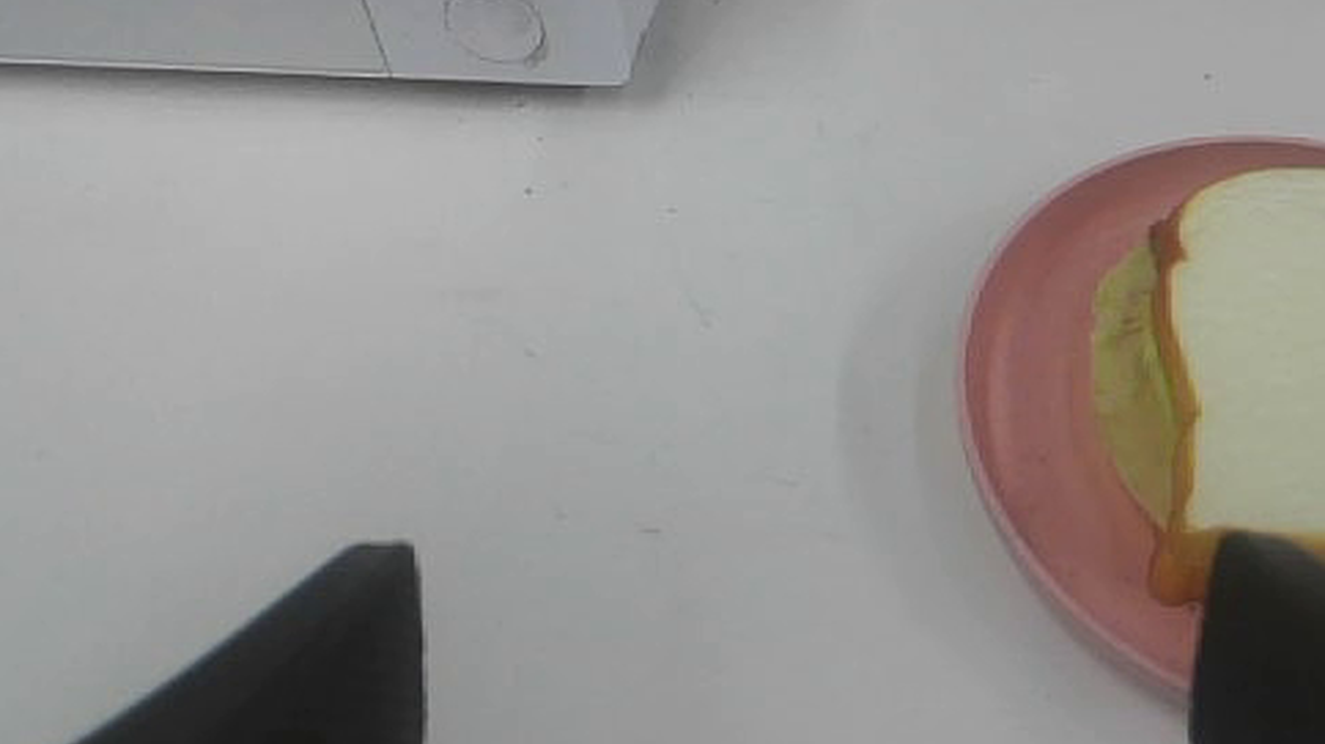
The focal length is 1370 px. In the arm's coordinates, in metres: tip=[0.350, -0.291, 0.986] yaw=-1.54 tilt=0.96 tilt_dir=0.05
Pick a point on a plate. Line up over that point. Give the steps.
Plate: pixel (1063, 506)
Spot straight below the gripper: below the image
Error right in the image ≈ 0.075 m
Error up in the image ≈ 0.134 m
Image right, in the arm's axes = (cos(yaw), sin(yaw)) = (cos(-1.54), sin(-1.54)) = (0.031, -1.000)
Image up, in the arm's axes = (-sin(yaw), cos(yaw)) = (1.000, 0.031)
Move = error right × image right + error up × image up = 0.075 × (0.031, -1.000) + 0.134 × (1.000, 0.031) = (0.136, -0.071) m
Goal = tip + move = (0.350, -0.291) + (0.136, -0.071) = (0.486, -0.362) m
Length of the move = √(0.136² + (-0.071)²) = 0.153 m
Lined up before the move (within 0.02 m)? 0.153 ≥ 0.02, so no
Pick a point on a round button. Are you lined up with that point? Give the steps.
Round button: pixel (489, 20)
Spot straight below the gripper: below the image
Error right in the image ≈ -0.116 m
Error up in the image ≈ 0.320 m
Image right, in the arm's axes = (cos(yaw), sin(yaw)) = (cos(-1.54), sin(-1.54)) = (0.031, -1.000)
Image up, in the arm's axes = (-sin(yaw), cos(yaw)) = (1.000, 0.031)
Move = error right × image right + error up × image up = -0.116 × (0.031, -1.000) + 0.320 × (1.000, 0.031) = (0.316, 0.126) m
Goal = tip + move = (0.350, -0.291) + (0.316, 0.126) = (0.666, -0.165) m
Length of the move = √(0.316² + 0.126²) = 0.340 m
Lined up (within 0.02 m)? 0.340 ≥ 0.02, so no
